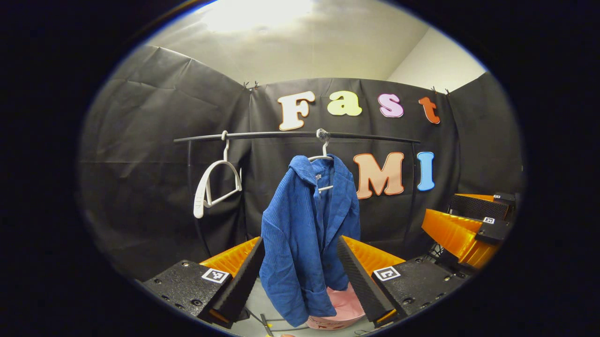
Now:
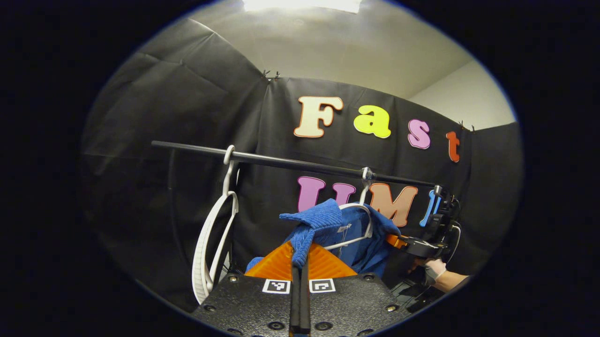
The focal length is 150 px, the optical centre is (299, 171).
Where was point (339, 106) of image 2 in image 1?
[312, 98]
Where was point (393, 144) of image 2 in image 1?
[367, 119]
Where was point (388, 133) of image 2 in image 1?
[359, 110]
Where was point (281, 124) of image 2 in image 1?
[267, 124]
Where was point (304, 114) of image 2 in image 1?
[284, 112]
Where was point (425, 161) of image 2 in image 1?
[403, 128]
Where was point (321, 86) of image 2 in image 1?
[294, 85]
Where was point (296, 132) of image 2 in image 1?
[281, 127]
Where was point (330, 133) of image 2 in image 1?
[309, 121]
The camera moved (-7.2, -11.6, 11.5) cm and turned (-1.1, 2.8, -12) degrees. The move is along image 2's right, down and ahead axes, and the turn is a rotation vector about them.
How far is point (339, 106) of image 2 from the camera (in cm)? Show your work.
Match in image 1: (312, 98)
Lens distortion: too large to triangulate
Depth by eye ≈ 76.0 cm
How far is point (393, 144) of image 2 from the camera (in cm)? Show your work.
Match in image 1: (367, 119)
Lens distortion: too large to triangulate
Depth by eye ≈ 69.4 cm
